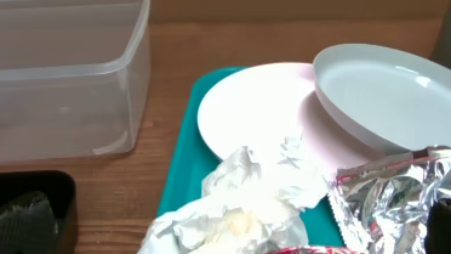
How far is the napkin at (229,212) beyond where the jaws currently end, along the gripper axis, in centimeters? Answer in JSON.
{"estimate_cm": 11.1}

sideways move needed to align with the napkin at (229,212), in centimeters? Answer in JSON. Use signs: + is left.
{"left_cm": 0.7}

